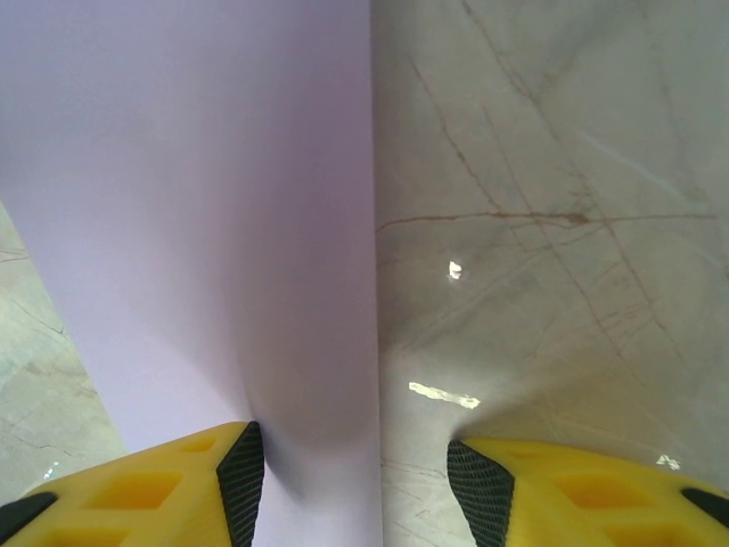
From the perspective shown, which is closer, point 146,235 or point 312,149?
point 312,149

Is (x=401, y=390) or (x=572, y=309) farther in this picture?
(x=401, y=390)

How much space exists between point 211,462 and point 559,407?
2.28 inches

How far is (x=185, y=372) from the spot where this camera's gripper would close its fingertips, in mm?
46

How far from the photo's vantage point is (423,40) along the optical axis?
2.03 inches

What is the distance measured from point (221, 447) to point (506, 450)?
0.049 m

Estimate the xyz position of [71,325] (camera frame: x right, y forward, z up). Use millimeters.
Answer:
(-75, 115, -13)

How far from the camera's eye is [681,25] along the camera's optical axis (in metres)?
0.043

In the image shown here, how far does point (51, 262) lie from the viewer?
0.103m

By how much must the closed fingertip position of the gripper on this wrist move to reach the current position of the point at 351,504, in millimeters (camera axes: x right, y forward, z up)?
(-3, 19, -22)

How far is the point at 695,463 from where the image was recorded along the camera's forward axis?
0.070 meters

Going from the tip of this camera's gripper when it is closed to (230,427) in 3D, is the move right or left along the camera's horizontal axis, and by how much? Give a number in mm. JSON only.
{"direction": "left", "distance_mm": 26}

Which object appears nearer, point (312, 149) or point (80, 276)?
point (312, 149)

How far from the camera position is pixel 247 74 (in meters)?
0.061

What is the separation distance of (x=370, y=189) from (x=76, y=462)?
17.7 centimetres

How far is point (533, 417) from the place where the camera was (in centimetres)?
7.7

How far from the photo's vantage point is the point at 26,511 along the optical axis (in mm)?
60

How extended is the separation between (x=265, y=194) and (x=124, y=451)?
0.126m

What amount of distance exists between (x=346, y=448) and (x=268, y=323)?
35mm

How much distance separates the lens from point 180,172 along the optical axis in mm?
74

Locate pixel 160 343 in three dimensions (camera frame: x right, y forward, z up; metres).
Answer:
(-0.046, 0.103, -0.016)

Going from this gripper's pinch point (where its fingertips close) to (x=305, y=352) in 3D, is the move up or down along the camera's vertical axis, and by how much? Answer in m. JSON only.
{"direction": "up", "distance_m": 0.020}

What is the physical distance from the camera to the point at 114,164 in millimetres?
79

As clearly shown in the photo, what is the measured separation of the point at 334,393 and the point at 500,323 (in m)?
0.037

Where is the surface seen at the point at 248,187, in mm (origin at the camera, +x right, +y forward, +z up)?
(-17, 70, 14)

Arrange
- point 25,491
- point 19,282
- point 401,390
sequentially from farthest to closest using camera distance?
point 25,491 > point 19,282 > point 401,390

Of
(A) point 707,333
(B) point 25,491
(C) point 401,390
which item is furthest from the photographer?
(B) point 25,491
